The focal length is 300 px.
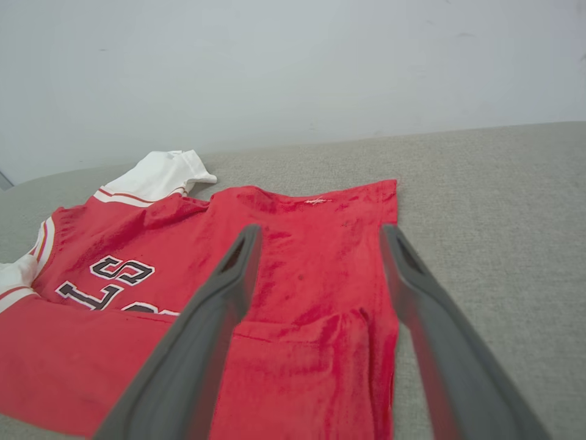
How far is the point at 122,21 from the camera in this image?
556 mm

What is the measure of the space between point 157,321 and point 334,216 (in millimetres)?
165

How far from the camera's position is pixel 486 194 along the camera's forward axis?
0.253m

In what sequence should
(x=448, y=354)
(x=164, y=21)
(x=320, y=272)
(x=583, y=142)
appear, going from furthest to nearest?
(x=164, y=21), (x=583, y=142), (x=320, y=272), (x=448, y=354)

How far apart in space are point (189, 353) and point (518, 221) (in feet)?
0.841

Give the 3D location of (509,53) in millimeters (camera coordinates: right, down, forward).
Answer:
(345, -267, 438)

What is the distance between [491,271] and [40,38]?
0.878 meters

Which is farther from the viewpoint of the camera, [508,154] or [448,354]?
[508,154]

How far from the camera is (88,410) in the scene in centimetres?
19.6

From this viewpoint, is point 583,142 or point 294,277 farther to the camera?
point 583,142

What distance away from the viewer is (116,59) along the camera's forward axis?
23.97 inches

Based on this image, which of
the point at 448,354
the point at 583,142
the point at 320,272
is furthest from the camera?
the point at 583,142

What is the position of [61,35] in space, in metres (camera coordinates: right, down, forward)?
(-0.458, -0.365, 0.605)

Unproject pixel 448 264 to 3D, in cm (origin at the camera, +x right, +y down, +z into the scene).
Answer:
(11.4, 3.2, 20.9)

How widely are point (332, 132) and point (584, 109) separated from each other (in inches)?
17.51

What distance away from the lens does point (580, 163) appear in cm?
25.8

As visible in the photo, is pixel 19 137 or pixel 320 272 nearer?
pixel 320 272

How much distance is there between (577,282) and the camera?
176 millimetres

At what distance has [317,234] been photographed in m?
0.263

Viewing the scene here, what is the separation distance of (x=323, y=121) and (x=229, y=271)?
21.71 inches

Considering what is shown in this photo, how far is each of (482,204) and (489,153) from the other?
97mm

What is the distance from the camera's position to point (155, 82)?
62.1cm

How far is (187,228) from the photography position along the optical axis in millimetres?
316
